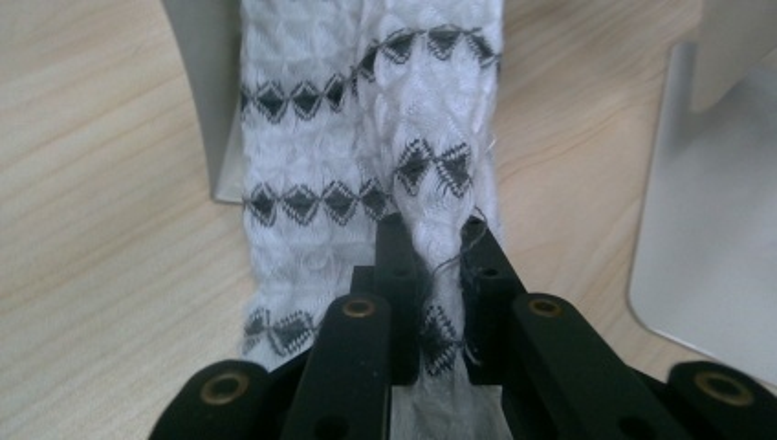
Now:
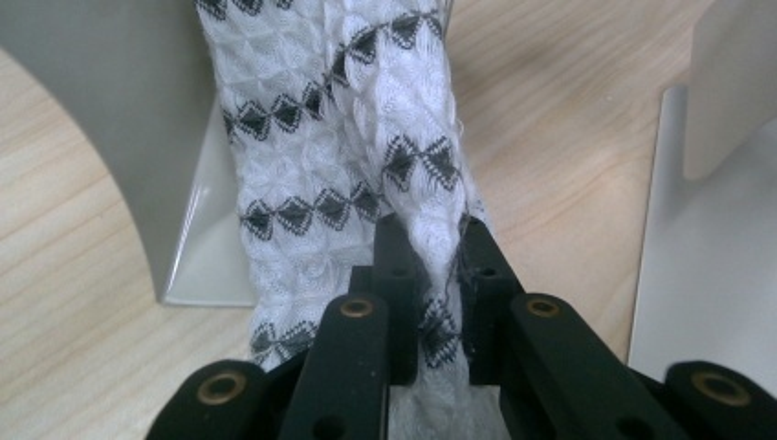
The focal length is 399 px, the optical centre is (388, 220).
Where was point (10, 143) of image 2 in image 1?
[61, 52]
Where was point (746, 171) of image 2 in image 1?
[743, 119]
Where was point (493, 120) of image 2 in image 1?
[517, 61]
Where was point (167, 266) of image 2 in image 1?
[218, 167]
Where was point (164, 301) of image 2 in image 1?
[216, 198]
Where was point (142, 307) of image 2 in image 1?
[196, 201]
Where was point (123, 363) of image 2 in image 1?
[179, 249]
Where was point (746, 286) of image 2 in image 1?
[737, 215]
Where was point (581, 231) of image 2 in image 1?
[594, 161]
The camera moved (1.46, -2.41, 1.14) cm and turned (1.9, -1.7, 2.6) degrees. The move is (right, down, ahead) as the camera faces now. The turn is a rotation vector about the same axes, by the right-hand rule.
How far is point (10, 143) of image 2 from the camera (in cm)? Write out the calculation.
Match in image 1: (61, 52)
Lens distortion: small
With the camera's turn undone = (61, 52) rotated by (-1.9, 1.7, -2.6) degrees = (78, 85)
Parallax in x = 78 − 10 = 68 px
Pixels from centre = 78 − 388 = -310 px
Depth = (focal length × move right − pixels from centre × move ahead) ÷ parallax = (399 × 1.46 − (-310) × 1.14) ÷ 68 = (582.54 − (-353.4)) ÷ 68 = 935.94 ÷ 68 = 13.8 cm
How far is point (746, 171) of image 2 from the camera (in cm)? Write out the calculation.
Match in image 1: (743, 119)
Lens distortion: small
With the camera's turn undone = (743, 119) rotated by (-1.9, 1.7, -2.6) degrees = (757, 114)
Parallax in y = 114 − 171 = -57 px
Pixels from centre = 114 − 220 = -106 px
Depth = (focal length × move down − pixels from centre × move ahead) ÷ parallax = (399 × (-2.41) − (-106) × 1.14) ÷ (-57) = (-961.59 − (-120.84)) ÷ (-57) = -840.75 ÷ (-57) = 14.8 cm
